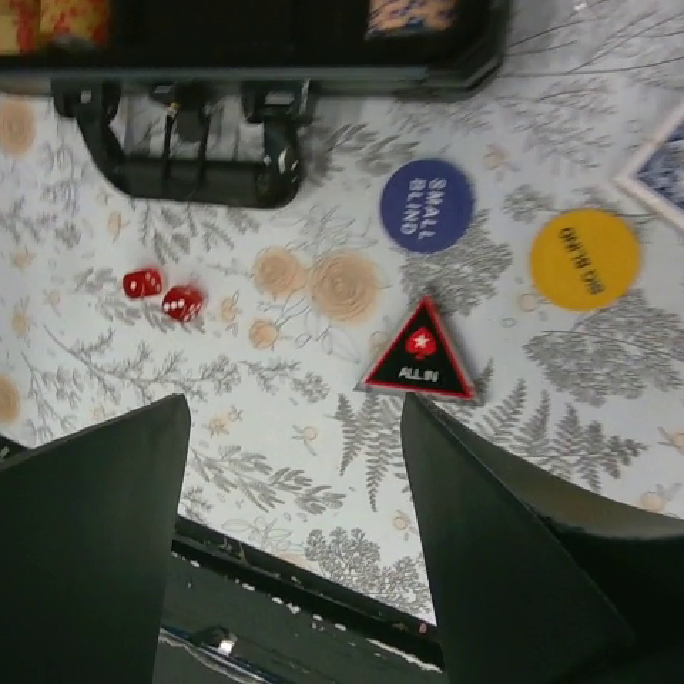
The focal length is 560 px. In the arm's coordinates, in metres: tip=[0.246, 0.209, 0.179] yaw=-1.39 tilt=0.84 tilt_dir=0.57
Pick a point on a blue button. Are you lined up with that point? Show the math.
Blue button: pixel (428, 198)
Spot straight below the gripper: (412, 342)
Gap right in the picture ≈ 0.006 m
Gap up in the picture ≈ 0.074 m
Picture right, in the arm's axes = (cos(yaw), sin(yaw)) = (cos(-1.39), sin(-1.39)) = (0.180, -0.984)
Picture up, in the arm's axes = (-sin(yaw), cos(yaw)) = (0.984, 0.180)
Move = gap right × picture right + gap up × picture up = 0.006 × (0.180, -0.984) + 0.074 × (0.984, 0.180) = (0.074, 0.007) m
Goal = tip + move = (0.246, 0.209) + (0.074, 0.007) = (0.320, 0.216) m
Length of the move = √(0.074² + 0.007²) = 0.074 m
Lined up (within 0.02 m)? 0.074 ≥ 0.02, so no
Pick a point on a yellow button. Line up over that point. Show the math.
Yellow button: pixel (586, 250)
Spot straight below the gripper: (412, 342)
Gap right in the picture ≈ 0.082 m
Gap up in the picture ≈ 0.047 m
Picture right, in the arm's axes = (cos(yaw), sin(yaw)) = (cos(-1.39), sin(-1.39)) = (0.180, -0.984)
Picture up, in the arm's axes = (-sin(yaw), cos(yaw)) = (0.984, 0.180)
Move = gap right × picture right + gap up × picture up = 0.082 × (0.180, -0.984) + 0.047 × (0.984, 0.180) = (0.061, -0.072) m
Goal = tip + move = (0.246, 0.209) + (0.061, -0.072) = (0.307, 0.137) m
Length of the move = √(0.061² + (-0.072)²) = 0.094 m
Already lined up (within 0.02 m)? 0.094 ≥ 0.02, so no
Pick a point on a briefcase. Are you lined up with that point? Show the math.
Briefcase: pixel (280, 56)
Spot straight below the gripper: (412, 342)
Gap right in the picture ≈ -0.056 m
Gap up in the picture ≈ 0.138 m
Picture right, in the arm's axes = (cos(yaw), sin(yaw)) = (cos(-1.39), sin(-1.39)) = (0.180, -0.984)
Picture up, in the arm's axes = (-sin(yaw), cos(yaw)) = (0.984, 0.180)
Move = gap right × picture right + gap up × picture up = -0.056 × (0.180, -0.984) + 0.138 × (0.984, 0.180) = (0.126, 0.080) m
Goal = tip + move = (0.246, 0.209) + (0.126, 0.080) = (0.372, 0.289) m
Length of the move = √(0.126² + 0.080²) = 0.149 m
Lined up (within 0.02 m)? 0.149 ≥ 0.02, so no
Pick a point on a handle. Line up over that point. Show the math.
Handle: pixel (264, 184)
Spot straight below the gripper: (412, 342)
Gap right in the picture ≈ -0.077 m
Gap up in the picture ≈ 0.084 m
Picture right, in the arm's axes = (cos(yaw), sin(yaw)) = (cos(-1.39), sin(-1.39)) = (0.180, -0.984)
Picture up, in the arm's axes = (-sin(yaw), cos(yaw)) = (0.984, 0.180)
Move = gap right × picture right + gap up × picture up = -0.077 × (0.180, -0.984) + 0.084 × (0.984, 0.180) = (0.069, 0.091) m
Goal = tip + move = (0.246, 0.209) + (0.069, 0.091) = (0.315, 0.300) m
Length of the move = √(0.069² + 0.091²) = 0.114 m
Already lined up (within 0.02 m)? 0.114 ≥ 0.02, so no
